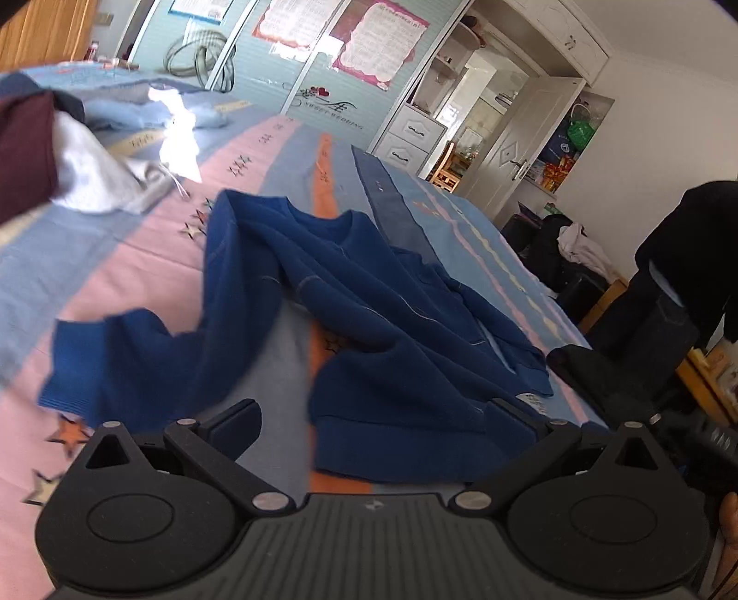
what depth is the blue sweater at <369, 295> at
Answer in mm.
About 426 mm.

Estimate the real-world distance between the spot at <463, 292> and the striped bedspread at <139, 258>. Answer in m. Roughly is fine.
About 0.51 m.

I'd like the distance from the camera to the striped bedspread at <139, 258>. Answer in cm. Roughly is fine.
About 29 cm.

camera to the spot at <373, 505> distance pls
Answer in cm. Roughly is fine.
About 6 cm.

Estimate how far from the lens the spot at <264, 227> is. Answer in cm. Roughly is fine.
About 40 cm.

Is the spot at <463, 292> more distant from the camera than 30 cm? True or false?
True.

